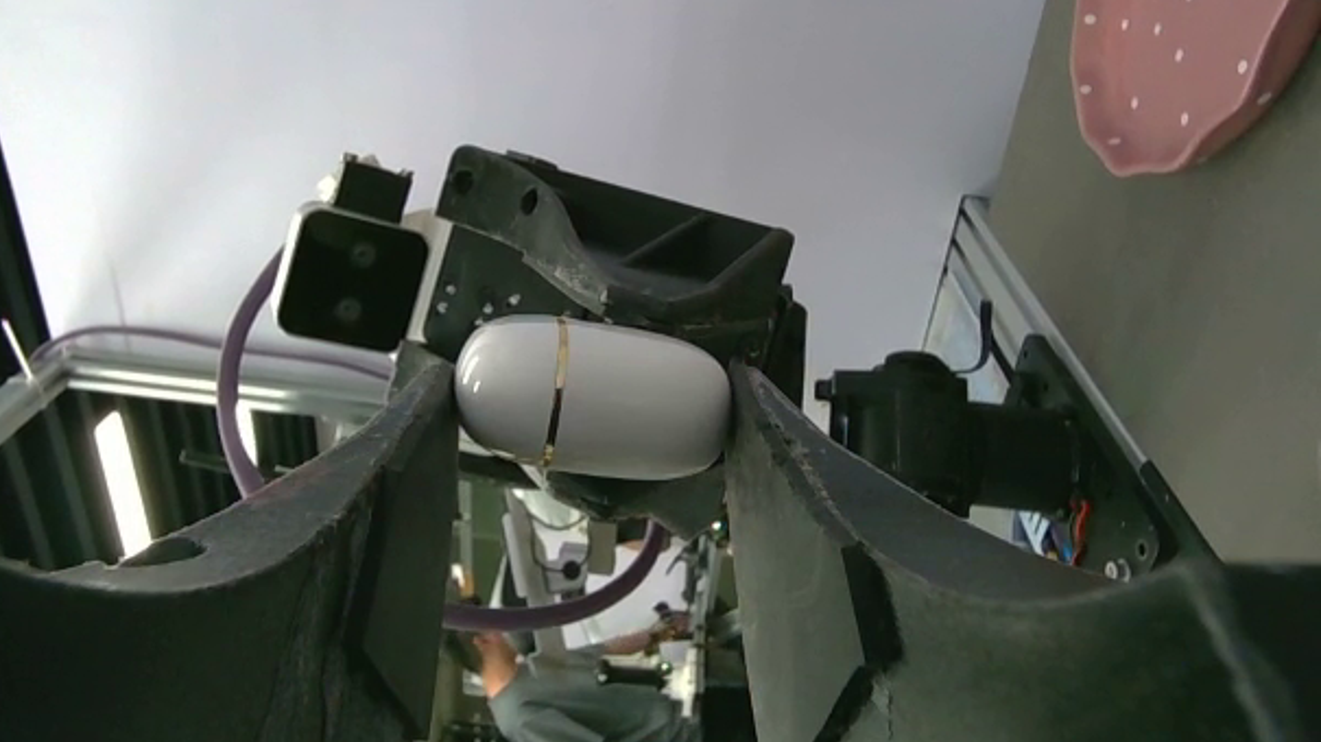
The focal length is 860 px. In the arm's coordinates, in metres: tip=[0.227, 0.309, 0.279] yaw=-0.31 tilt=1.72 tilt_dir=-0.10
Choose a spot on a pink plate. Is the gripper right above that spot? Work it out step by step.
Pink plate: pixel (1197, 14)
Where the gripper would land: right of the image
Offset right in the image: about 0.298 m, after correcting for the viewing angle (in raw pixels, the point is left of the landing spot)
Offset up in the image: about 0.165 m
Image right, in the arm's axes = (cos(yaw), sin(yaw)) = (cos(-0.31), sin(-0.31)) = (0.952, -0.305)
Image up, in the arm's axes = (-sin(yaw), cos(yaw)) = (0.305, 0.952)
Move = offset right * image right + offset up * image up = 0.298 * (0.952, -0.305) + 0.165 * (0.305, 0.952) = (0.334, 0.066) m
Goal = tip + move = (0.227, 0.309) + (0.334, 0.066) = (0.561, 0.375) m
Length of the move = sqrt(0.334^2 + 0.066^2) = 0.340 m
Lined up (within 0.02 m)? 0.340 >= 0.02, so no
